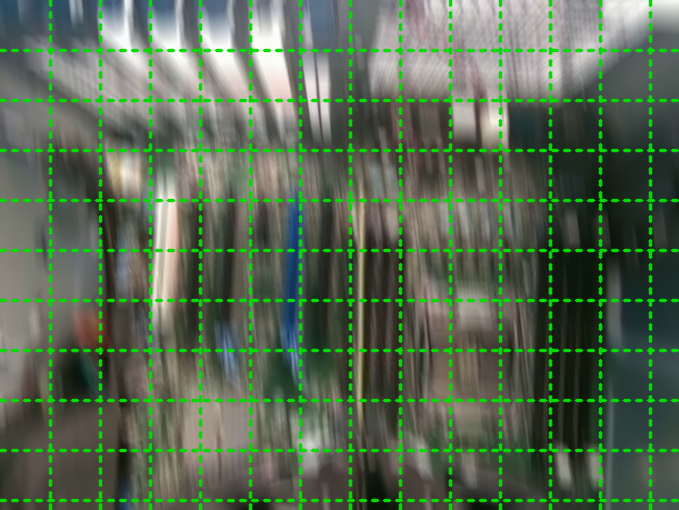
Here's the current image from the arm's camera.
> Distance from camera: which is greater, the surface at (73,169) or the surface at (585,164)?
The surface at (585,164)
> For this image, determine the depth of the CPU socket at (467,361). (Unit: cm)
Approx. 27.2 centimeters
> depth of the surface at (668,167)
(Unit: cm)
Approx. 22.7 centimeters
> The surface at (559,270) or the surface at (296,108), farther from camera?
The surface at (559,270)
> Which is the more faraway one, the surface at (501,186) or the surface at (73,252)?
The surface at (501,186)
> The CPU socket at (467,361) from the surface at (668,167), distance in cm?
Approx. 15.9 centimeters
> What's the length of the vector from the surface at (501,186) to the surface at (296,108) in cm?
Approx. 14.4 centimeters
